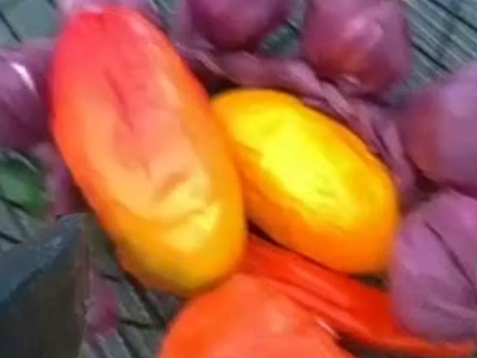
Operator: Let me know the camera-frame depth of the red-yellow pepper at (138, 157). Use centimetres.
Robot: Estimated at 21.6 cm.
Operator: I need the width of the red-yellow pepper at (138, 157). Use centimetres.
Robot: Best guess: 5.8 cm.
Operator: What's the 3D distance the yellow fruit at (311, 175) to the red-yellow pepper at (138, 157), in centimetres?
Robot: Straight line: 6.6 cm.
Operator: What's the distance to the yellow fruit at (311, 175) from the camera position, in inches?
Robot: The camera is 9.3 in from the yellow fruit at (311, 175).
